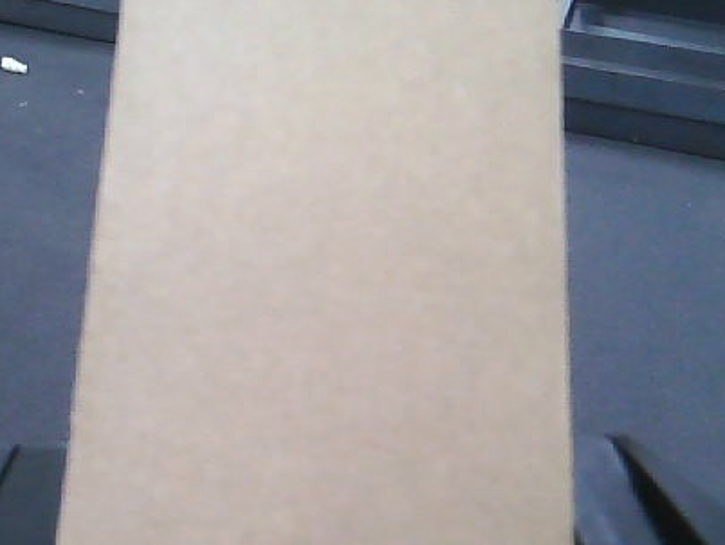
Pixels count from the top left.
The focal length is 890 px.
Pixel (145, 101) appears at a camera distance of 89 mm.
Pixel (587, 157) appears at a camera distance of 999 mm.
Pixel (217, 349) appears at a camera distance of 84 mm.
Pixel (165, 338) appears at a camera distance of 84 mm.
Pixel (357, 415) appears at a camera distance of 84 mm.
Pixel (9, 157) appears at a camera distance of 860 mm.
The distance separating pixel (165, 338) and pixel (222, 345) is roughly 6 mm.
